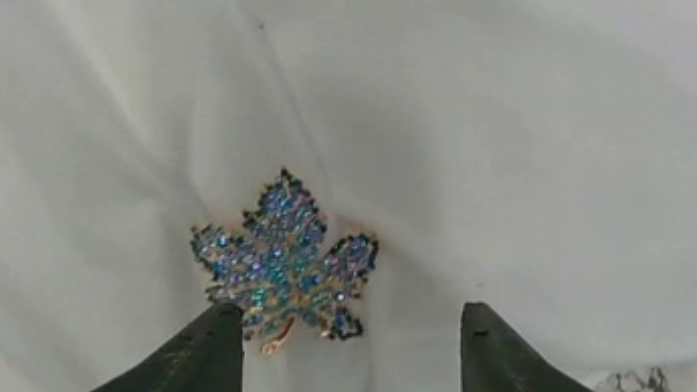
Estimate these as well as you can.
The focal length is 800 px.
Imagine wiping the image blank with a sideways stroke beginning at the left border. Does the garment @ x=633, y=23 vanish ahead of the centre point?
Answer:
No
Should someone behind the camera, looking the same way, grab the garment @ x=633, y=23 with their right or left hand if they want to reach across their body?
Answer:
Left
